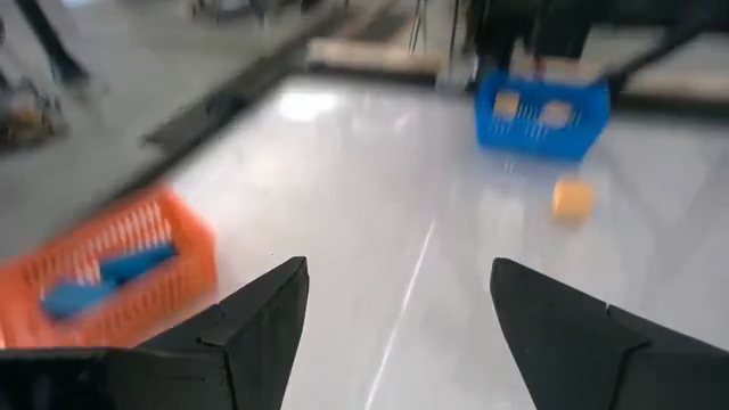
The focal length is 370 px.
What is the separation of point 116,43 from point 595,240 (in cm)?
418.4

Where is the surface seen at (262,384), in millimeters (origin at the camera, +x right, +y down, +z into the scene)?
(-21, 35, 73)

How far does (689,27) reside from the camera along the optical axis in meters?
0.440

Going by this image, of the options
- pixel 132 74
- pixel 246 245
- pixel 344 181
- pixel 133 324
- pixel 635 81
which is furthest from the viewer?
pixel 132 74

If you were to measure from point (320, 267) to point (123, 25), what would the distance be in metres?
4.506

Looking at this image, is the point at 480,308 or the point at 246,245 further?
the point at 246,245

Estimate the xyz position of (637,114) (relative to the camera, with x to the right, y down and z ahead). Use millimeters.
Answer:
(388, -135, 526)

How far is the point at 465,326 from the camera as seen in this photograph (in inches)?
11.81

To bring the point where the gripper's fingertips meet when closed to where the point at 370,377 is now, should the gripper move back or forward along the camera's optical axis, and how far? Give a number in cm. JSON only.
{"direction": "forward", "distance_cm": 16.4}

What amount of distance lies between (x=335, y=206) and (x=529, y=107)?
31.7 centimetres

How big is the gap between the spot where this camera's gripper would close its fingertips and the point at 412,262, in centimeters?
24.8

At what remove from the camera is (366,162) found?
1.575 ft

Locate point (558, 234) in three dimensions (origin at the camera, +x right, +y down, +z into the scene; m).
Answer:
(0.191, 0.026, 0.368)

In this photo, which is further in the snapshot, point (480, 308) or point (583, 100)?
point (583, 100)

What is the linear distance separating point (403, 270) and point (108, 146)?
2313mm

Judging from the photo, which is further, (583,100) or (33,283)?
(583,100)

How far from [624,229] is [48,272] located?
541 mm

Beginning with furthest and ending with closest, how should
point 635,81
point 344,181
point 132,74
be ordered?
point 132,74 > point 635,81 > point 344,181

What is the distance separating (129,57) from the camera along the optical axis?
3073 mm

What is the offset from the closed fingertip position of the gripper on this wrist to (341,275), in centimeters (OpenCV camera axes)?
(-3.5, 4.4, 23.8)

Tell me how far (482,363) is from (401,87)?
48.9 centimetres

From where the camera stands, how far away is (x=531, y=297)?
0.276ft

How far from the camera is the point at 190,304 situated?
33.0 centimetres

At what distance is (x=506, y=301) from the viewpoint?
96 millimetres

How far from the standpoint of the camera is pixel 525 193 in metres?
0.417

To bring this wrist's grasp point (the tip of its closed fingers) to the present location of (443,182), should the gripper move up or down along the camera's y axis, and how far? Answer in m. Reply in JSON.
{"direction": "up", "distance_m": 0.050}

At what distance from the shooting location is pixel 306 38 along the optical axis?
3.067 metres
